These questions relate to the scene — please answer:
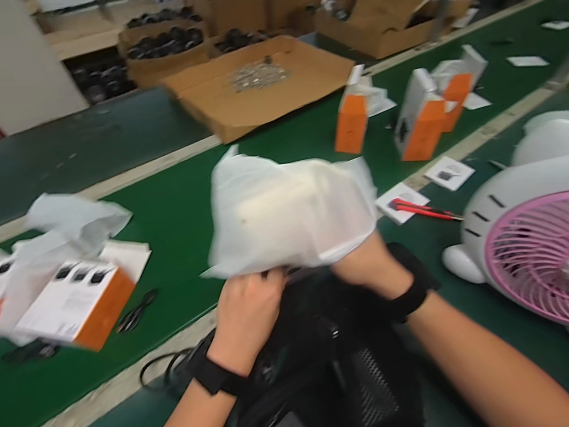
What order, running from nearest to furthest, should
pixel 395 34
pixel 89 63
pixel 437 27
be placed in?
pixel 395 34 → pixel 437 27 → pixel 89 63

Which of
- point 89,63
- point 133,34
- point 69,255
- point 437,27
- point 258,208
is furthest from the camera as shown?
point 89,63

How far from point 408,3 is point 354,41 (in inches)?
8.78

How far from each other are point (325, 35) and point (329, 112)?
0.61 meters

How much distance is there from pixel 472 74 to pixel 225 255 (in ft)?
2.30

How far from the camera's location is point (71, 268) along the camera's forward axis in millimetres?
427

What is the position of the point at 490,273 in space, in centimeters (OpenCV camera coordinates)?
(30.0, 8.7, 38.7)

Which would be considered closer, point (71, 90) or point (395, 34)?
point (395, 34)

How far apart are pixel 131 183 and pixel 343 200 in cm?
56.9

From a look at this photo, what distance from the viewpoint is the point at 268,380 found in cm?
35.2

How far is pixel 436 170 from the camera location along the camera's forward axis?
2.004 feet

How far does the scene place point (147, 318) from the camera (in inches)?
23.07

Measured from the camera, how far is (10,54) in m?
1.67

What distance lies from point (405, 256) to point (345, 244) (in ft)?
0.77

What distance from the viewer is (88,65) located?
212.1cm

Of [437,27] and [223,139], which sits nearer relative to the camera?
[223,139]

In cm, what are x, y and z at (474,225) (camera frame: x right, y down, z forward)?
(26.8, 1.7, 37.5)

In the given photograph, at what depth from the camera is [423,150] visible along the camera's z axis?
619 millimetres

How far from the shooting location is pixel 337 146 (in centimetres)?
68.1

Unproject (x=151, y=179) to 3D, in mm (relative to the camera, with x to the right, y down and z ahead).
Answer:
(-331, -84, 660)

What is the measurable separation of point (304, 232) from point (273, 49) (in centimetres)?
104.2

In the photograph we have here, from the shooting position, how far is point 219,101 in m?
1.04

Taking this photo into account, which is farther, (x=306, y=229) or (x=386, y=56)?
(x=386, y=56)
